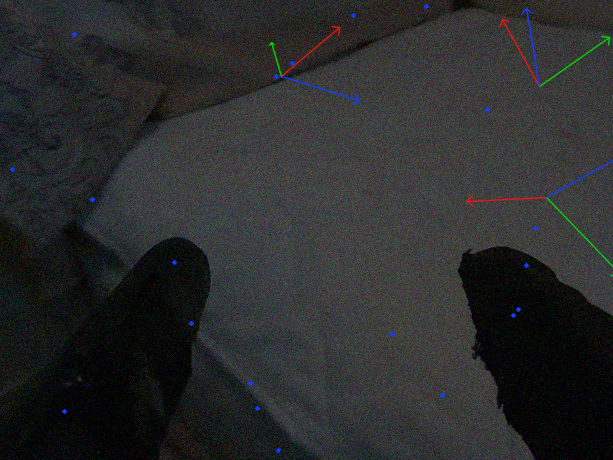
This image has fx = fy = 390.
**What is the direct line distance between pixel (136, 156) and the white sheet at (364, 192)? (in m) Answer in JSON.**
{"answer_m": 0.272}

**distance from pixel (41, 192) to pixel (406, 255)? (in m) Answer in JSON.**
{"answer_m": 0.359}

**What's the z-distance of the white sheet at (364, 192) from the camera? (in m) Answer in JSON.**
{"answer_m": 0.432}

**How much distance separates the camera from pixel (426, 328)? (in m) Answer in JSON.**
{"answer_m": 0.312}

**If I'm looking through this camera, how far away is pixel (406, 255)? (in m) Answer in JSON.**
{"answer_m": 0.367}

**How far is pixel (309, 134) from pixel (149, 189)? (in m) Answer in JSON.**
{"answer_m": 0.216}

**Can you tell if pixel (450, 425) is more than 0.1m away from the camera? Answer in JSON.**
{"answer": true}

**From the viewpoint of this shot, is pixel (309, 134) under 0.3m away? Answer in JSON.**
{"answer": false}

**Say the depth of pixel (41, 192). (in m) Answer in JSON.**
{"answer_m": 0.372}

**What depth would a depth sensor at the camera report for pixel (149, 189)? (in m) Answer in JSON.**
{"answer_m": 0.425}

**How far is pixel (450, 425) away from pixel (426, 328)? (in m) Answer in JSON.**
{"answer_m": 0.072}

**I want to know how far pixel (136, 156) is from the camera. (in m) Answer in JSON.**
{"answer_m": 0.454}

